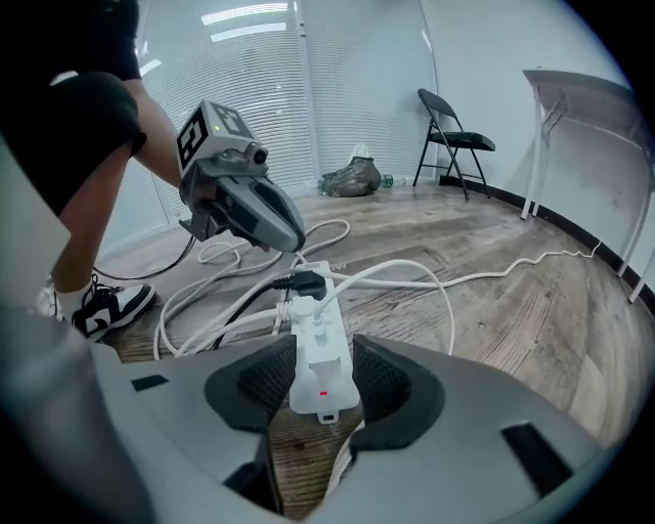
Need to know if the spot at pixel <389, 162> is further from the camera than the spot at pixel <406, 322>. Return a boolean.
true
Need to know if the spot at pixel <454, 241> is further from the camera than the spot at pixel <429, 162>. Return a boolean.
false
Need to know if the spot at pixel <288, 211> is further from the camera than the spot at pixel <420, 153>. Return a boolean.
false
From the camera, how far is the spot at pixel <248, 216>, in mm?
roughly 139 millimetres
How far off is the spot at pixel <420, 153> from the spot at pixel <389, 162>, in mm?
roughly 334 millimetres
Tell me the distance between the spot at pixel <429, 162> and the spot at pixel <288, 211>. Report lengths in mm.
roughly 1550 millimetres
